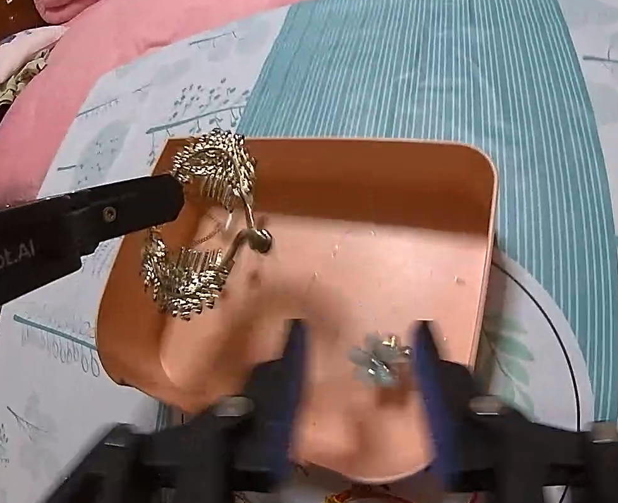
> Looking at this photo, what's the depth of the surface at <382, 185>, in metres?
0.211
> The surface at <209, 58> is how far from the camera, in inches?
14.9
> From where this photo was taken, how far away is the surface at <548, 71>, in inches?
8.4
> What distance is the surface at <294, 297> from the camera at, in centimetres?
22.0
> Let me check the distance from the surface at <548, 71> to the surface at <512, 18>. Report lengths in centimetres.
7.2
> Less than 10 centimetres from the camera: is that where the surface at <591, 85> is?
no
